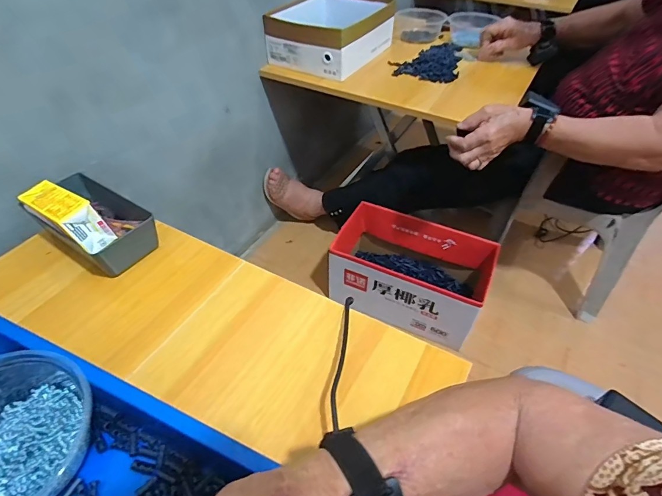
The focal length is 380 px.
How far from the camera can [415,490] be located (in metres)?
0.229

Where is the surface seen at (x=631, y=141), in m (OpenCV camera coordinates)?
(0.503, -0.177, 0.638)

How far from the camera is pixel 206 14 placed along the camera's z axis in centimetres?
74.6

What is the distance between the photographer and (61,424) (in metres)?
0.321

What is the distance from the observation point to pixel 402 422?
0.253 metres

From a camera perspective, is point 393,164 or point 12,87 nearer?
point 12,87

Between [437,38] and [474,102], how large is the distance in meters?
0.277

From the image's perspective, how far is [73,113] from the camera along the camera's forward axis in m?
0.602

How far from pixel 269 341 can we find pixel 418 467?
227 mm

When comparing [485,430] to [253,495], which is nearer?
[253,495]

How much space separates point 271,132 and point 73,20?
560mm

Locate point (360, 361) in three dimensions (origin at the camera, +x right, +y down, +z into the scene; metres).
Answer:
(0.030, 0.115, 0.379)

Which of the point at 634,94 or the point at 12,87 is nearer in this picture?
the point at 12,87

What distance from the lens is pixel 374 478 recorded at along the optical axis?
22.8cm

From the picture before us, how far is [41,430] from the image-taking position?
12.63 inches

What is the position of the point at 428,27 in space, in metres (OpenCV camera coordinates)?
(0.281, -0.635, 1.109)

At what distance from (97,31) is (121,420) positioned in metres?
0.577

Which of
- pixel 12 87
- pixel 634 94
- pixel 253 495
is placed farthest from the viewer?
pixel 634 94

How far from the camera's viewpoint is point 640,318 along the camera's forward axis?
101.0 centimetres

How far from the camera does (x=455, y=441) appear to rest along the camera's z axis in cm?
24.5

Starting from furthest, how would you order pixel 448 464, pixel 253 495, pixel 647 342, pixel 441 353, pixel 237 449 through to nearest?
1. pixel 647 342
2. pixel 441 353
3. pixel 237 449
4. pixel 448 464
5. pixel 253 495

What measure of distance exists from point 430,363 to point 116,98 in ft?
2.134

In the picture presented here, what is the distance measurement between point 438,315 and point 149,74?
2.532 feet
